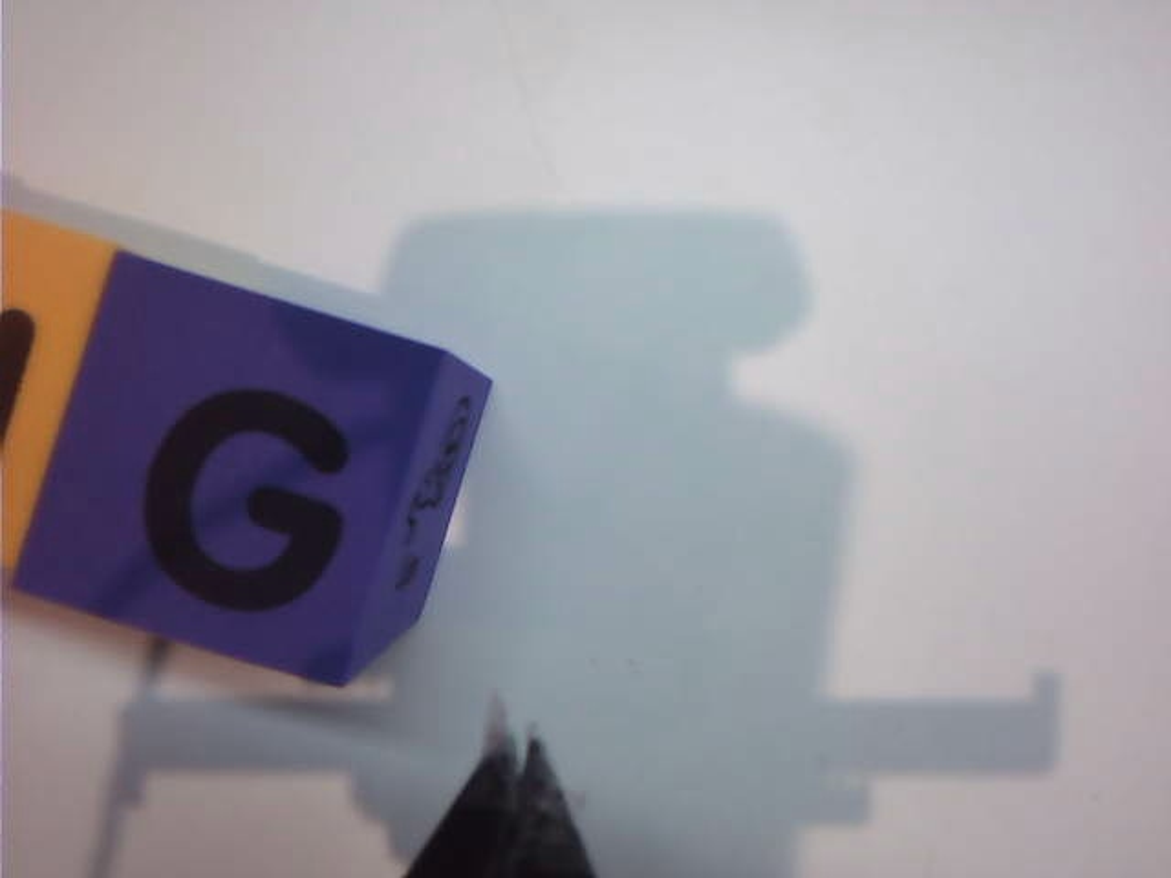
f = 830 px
(1) Compute the depth of the orange block seen at column 55, row 266 in camera coordinates. In millimetres, please. Just the number.
Solution: 123
(2) Do you know how wide the purple block seen at column 258, row 465 is? In millimetres, please. Just the number.
Solution: 63
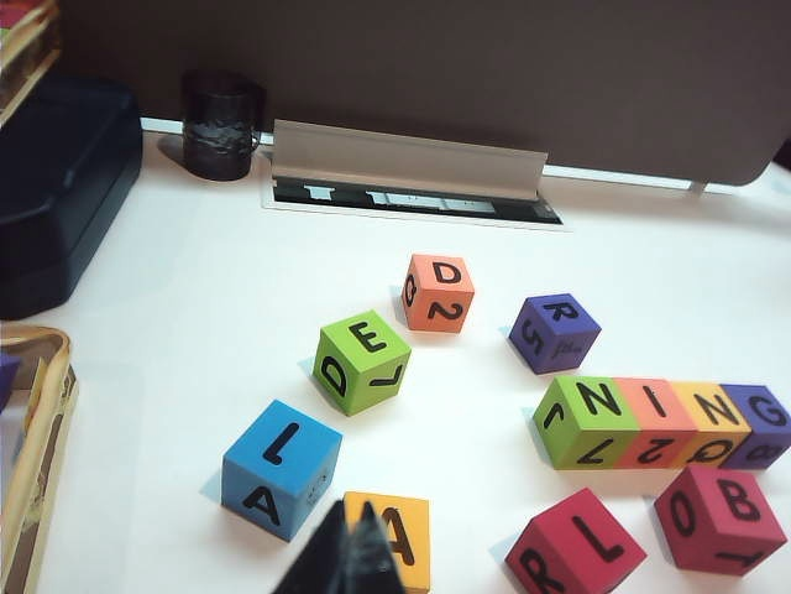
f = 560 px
(3) Compute the depth of the blue block seen at column 278, row 467 in camera coordinates. In millimetres, please. Just the number.
Solution: 320
(4) Do you know how wide the green block seen at column 361, row 355 is? In millimetres, please. Just the number.
Solution: 70
